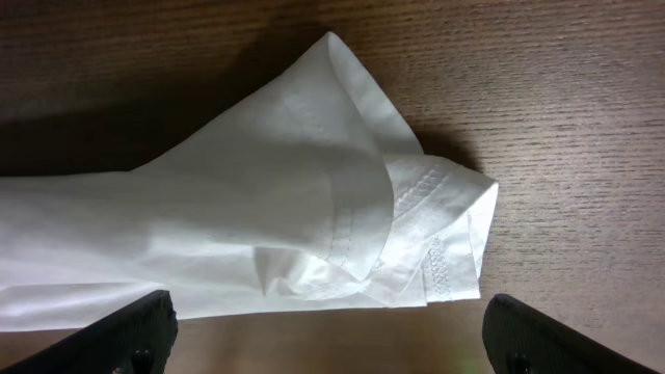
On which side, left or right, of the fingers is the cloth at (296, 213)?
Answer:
left
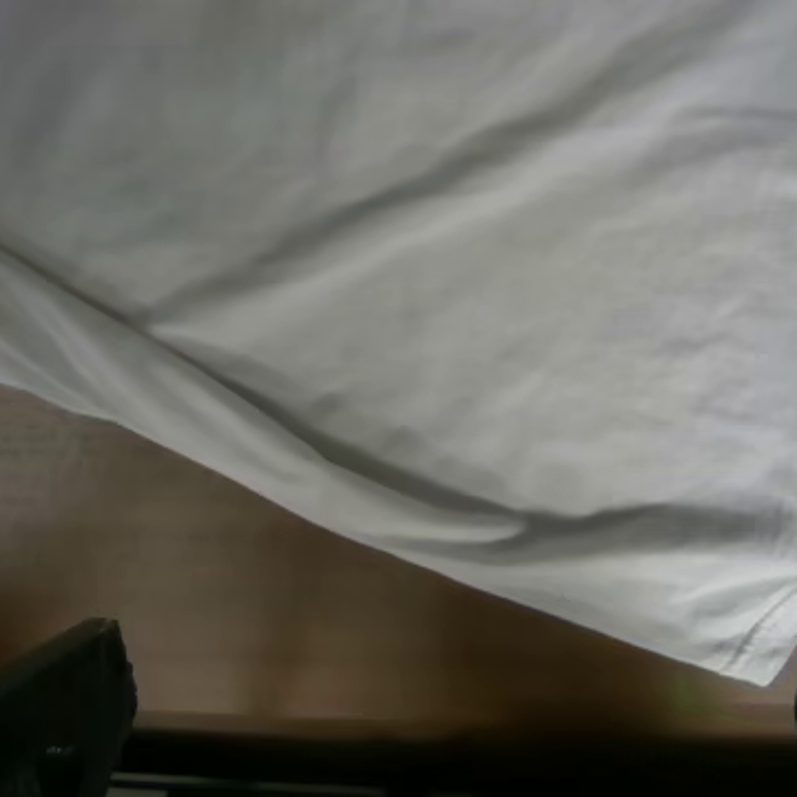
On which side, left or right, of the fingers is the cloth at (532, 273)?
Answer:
right
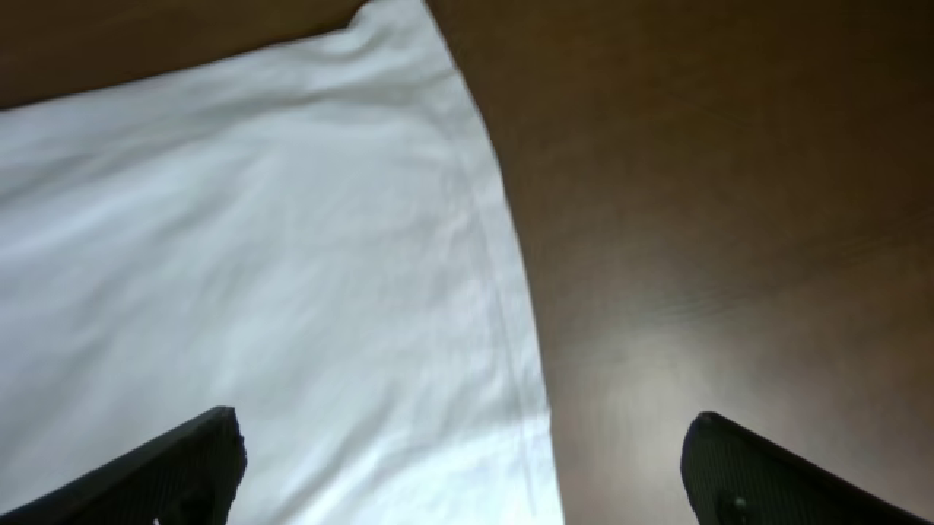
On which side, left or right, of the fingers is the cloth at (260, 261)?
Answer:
left
